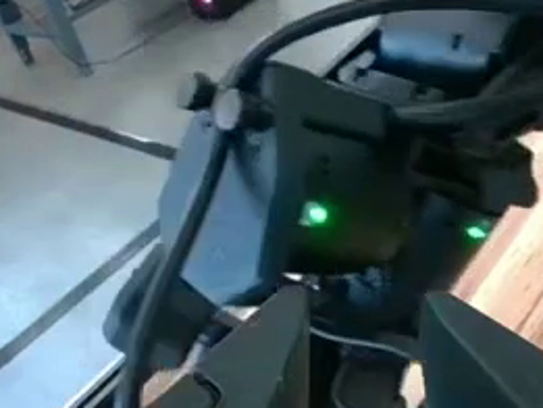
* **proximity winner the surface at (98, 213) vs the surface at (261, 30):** the surface at (98, 213)
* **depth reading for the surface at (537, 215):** 56.4 centimetres
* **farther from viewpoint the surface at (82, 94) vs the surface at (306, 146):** the surface at (82, 94)
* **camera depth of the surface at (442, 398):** 9.1 centimetres
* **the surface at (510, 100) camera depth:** 21.9 centimetres
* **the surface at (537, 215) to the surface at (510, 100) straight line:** 37.9 centimetres
